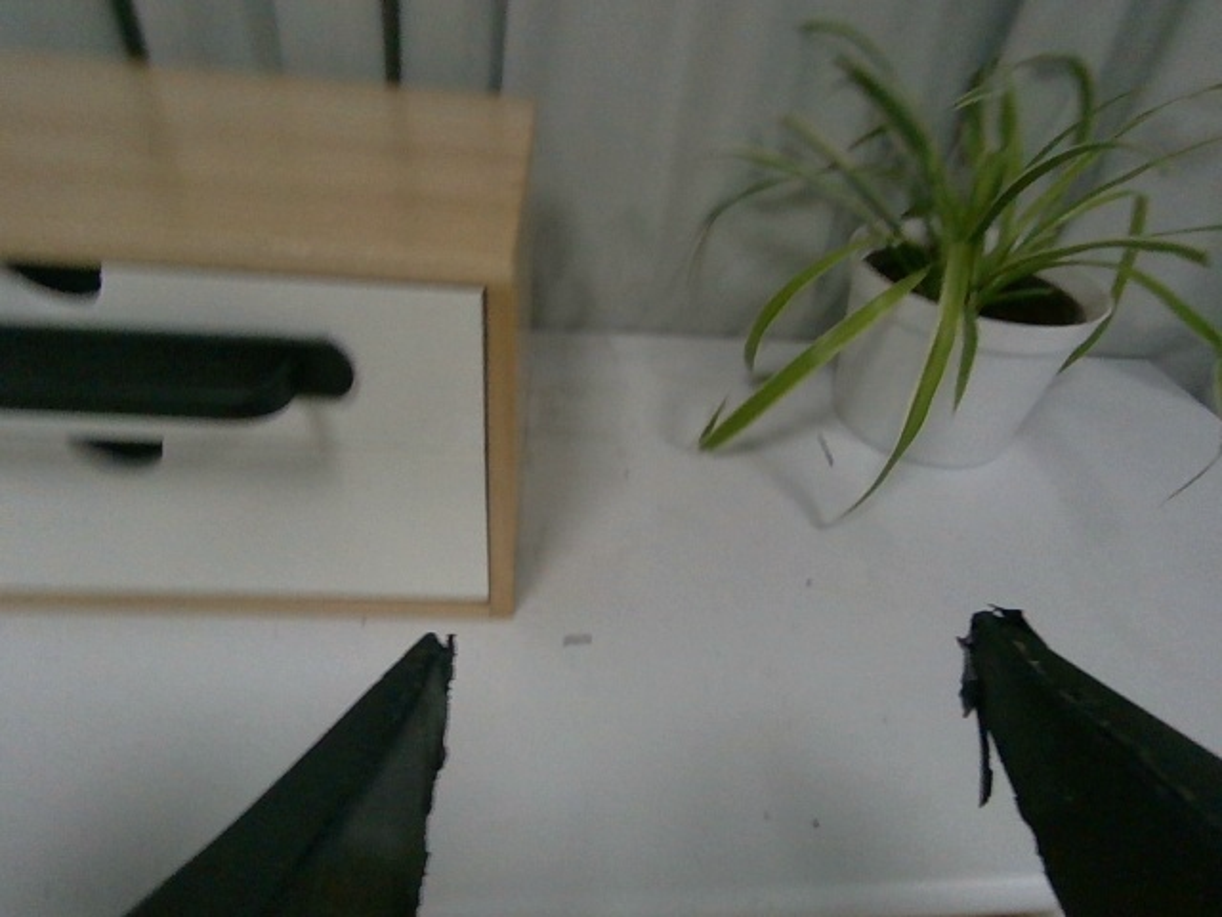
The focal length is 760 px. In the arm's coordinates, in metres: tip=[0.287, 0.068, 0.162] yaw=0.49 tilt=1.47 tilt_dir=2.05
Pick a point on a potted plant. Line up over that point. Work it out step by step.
Potted plant: pixel (955, 344)
Where the gripper would land: below the picture
Gap right in the picture: about 0.216 m
Gap up in the picture: about 0.358 m
Picture right, in the arm's axes = (cos(yaw), sin(yaw)) = (cos(0.49), sin(0.49)) = (0.882, 0.471)
Picture up, in the arm's axes = (-sin(yaw), cos(yaw)) = (-0.471, 0.882)
Move = gap right * picture right + gap up * picture up = 0.216 * (0.882, 0.471) + 0.358 * (-0.471, 0.882) = (0.022, 0.417) m
Goal = tip + move = (0.287, 0.068) + (0.022, 0.417) = (0.309, 0.485) m
Distance to move = sqrt(0.022^2 + 0.417^2) = 0.418 m
Lined up already (within 0.02 m)? 0.418 >= 0.02, so no
